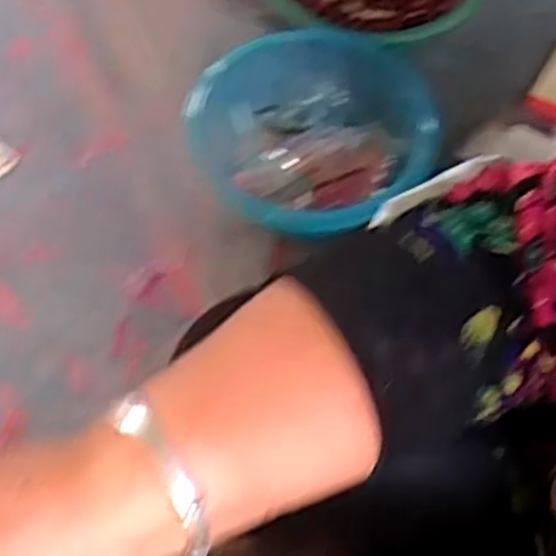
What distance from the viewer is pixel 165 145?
1139 millimetres

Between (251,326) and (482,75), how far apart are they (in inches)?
24.99

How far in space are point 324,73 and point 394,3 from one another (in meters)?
0.100

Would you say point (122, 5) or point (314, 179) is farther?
point (122, 5)

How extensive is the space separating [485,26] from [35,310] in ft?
2.020

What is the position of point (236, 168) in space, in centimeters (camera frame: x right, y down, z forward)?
(-3.8, -10.4, 78.8)

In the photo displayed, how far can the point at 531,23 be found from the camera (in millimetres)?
883

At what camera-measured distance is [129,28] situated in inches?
42.82

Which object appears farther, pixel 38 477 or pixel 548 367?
pixel 548 367

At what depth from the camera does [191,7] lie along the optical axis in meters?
1.034

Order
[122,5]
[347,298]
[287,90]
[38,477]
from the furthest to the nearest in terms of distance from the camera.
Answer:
[122,5] → [287,90] → [347,298] → [38,477]

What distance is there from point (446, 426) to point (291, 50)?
54.8 cm

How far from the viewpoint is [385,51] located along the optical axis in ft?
2.723

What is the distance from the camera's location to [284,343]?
1.022 ft

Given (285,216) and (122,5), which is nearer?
(285,216)

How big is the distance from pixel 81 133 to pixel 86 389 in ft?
1.307

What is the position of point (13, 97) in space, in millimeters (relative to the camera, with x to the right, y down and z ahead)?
(-391, -269, 1256)

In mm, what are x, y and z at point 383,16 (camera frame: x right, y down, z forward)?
(107, -265, 827)

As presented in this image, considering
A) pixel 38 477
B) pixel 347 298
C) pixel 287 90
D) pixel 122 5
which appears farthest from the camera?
pixel 122 5

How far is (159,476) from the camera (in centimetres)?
28.5

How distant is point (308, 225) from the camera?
0.717m

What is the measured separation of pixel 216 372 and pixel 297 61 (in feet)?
1.892

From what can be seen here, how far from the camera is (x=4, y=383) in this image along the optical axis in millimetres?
887
